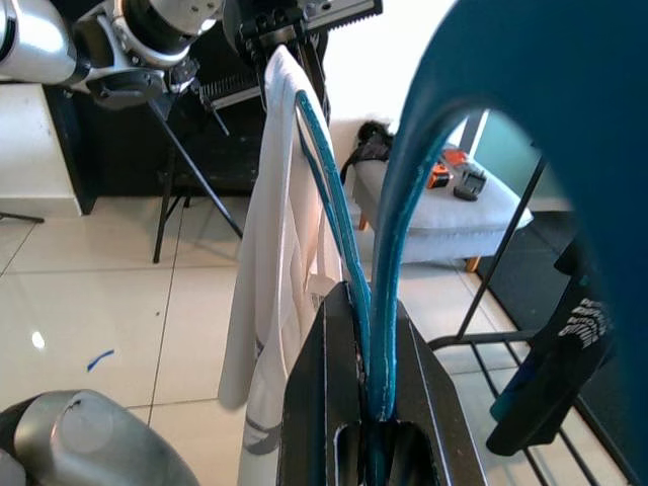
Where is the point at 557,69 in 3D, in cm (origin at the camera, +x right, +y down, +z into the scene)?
(2.9, -2.1, 5.0)

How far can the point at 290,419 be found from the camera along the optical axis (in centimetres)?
6.6

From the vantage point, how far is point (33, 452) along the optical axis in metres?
0.34

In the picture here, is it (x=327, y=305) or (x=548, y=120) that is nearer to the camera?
(x=548, y=120)

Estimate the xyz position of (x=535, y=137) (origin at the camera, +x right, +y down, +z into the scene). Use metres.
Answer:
(0.028, -0.013, 0.054)

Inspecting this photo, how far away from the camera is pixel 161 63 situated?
1.163ft

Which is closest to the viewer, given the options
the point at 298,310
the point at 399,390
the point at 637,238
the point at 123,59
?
the point at 637,238

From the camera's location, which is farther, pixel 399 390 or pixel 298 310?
pixel 298 310

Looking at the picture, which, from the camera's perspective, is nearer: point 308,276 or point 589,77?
point 589,77

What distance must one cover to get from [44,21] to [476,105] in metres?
0.36

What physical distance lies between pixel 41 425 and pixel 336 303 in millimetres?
385

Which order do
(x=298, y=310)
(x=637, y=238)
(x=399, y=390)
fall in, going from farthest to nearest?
(x=298, y=310), (x=399, y=390), (x=637, y=238)

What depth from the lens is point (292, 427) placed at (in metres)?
0.07

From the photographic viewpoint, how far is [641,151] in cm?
4.7

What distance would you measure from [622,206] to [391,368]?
41 millimetres

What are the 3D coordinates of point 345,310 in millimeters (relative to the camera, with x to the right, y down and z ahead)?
(4, 15, 86)

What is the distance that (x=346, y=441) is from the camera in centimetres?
6.3

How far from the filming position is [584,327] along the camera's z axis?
75.8 centimetres

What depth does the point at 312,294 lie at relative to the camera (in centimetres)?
15.1

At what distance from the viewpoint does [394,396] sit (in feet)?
0.22

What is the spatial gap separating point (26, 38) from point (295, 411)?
1.132 ft

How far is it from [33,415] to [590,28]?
455 millimetres

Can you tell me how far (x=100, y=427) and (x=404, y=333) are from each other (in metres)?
0.41
